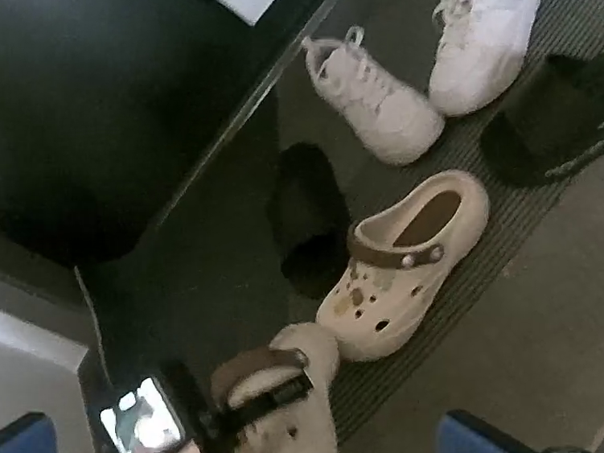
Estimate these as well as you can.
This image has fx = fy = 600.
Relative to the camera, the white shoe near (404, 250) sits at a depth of 61.3 centimetres.
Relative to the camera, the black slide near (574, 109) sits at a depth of 53.9 centimetres.
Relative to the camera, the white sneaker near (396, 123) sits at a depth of 74.1 centimetres.
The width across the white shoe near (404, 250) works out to 11.7 centimetres.
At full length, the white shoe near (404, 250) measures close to 24.3 centimetres.
